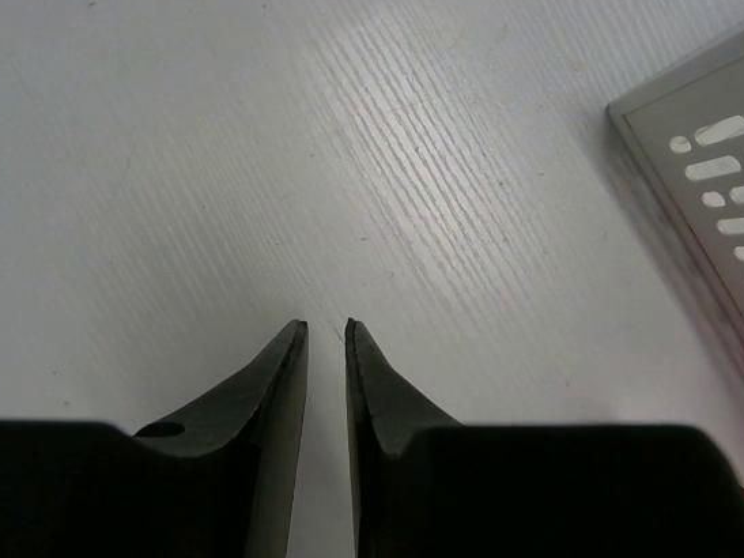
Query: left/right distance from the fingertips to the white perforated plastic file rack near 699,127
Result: Right 0.128 metres
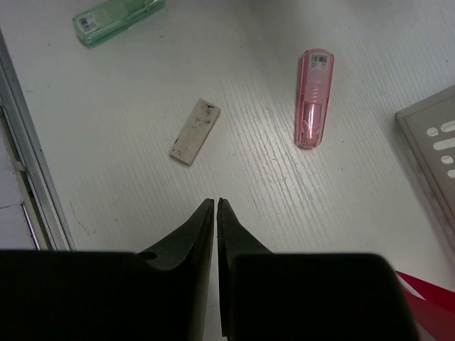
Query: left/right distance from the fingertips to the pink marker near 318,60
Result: Right 0.082 metres
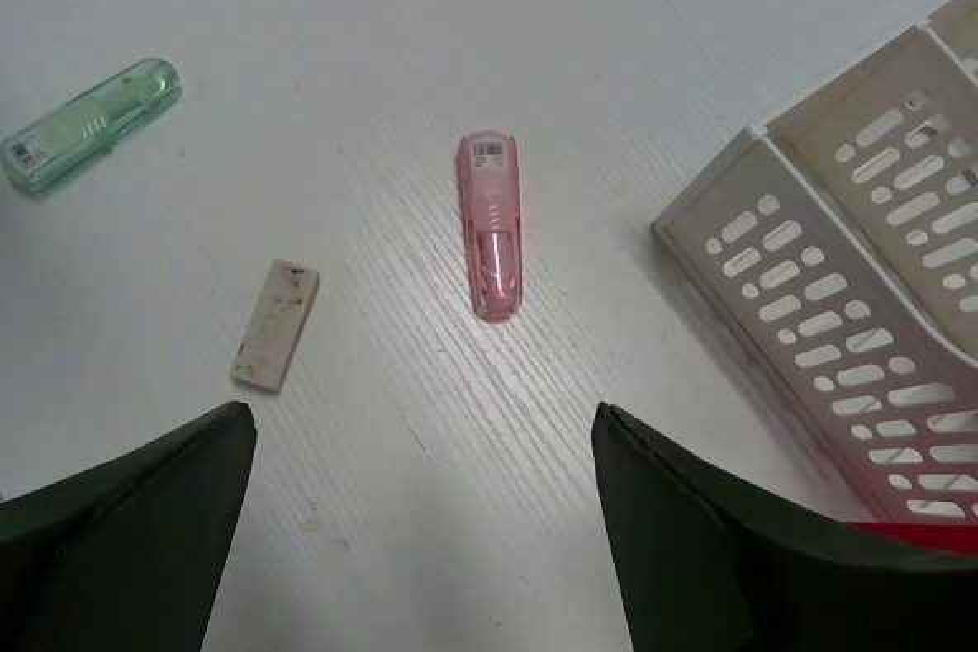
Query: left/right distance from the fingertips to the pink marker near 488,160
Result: Right 0.022 metres
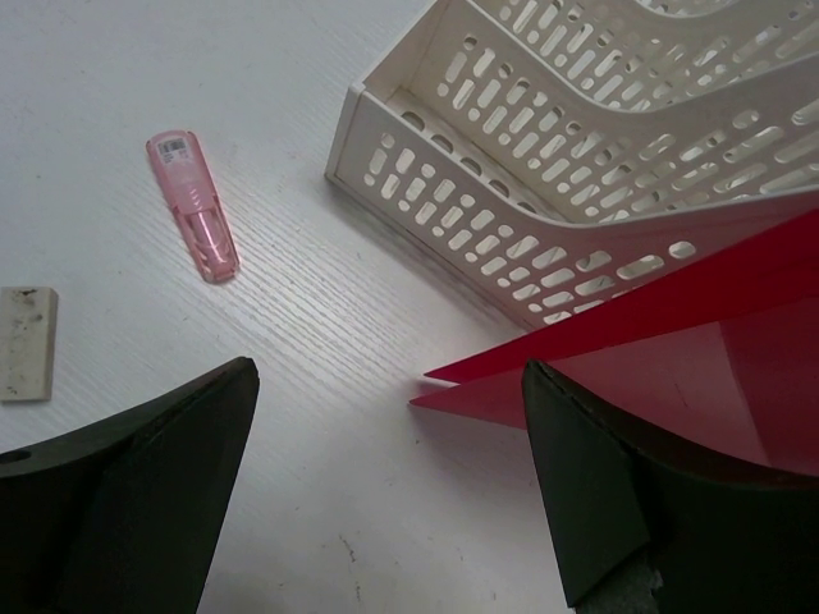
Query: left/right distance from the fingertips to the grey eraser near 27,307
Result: Left 0.177 metres
